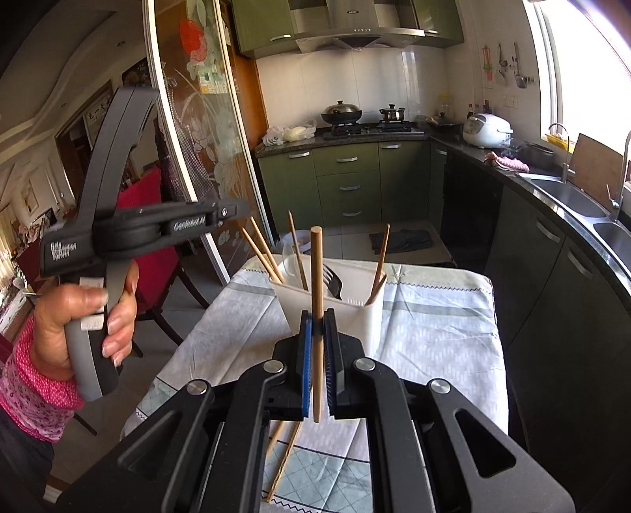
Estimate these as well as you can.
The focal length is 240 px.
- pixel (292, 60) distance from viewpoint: 1.579 m
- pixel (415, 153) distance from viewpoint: 1.524 m
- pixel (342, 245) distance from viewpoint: 1.910 m
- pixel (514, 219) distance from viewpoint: 0.717 m
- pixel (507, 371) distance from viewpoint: 0.754 m
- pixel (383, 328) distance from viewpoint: 0.406 m
